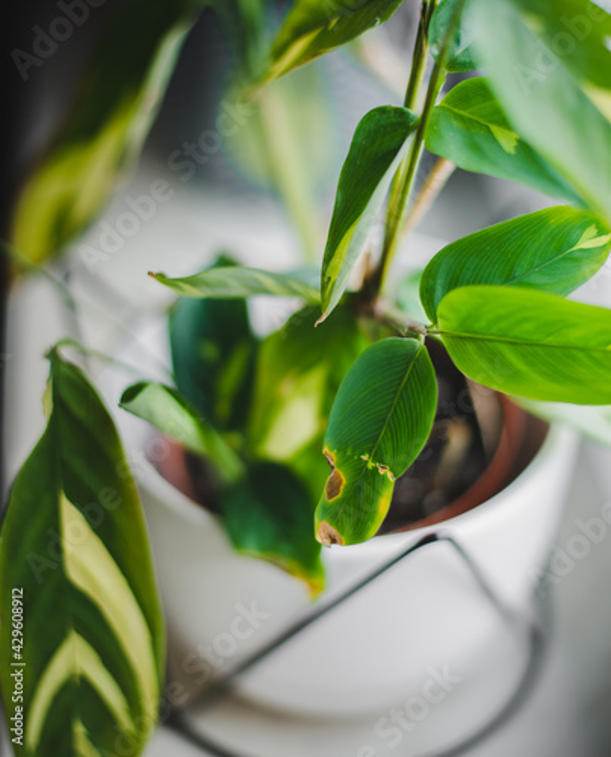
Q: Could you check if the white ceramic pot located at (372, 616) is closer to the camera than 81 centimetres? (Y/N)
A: Y
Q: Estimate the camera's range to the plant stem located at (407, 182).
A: about 35.6 centimetres
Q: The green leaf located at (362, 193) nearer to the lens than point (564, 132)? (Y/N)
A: N
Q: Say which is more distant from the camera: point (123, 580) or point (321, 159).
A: point (321, 159)
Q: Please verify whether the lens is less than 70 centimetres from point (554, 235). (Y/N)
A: Y
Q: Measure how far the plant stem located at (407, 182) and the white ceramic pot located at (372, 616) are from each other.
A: about 16.4 centimetres
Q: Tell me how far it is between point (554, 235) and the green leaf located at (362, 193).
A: about 6.5 centimetres
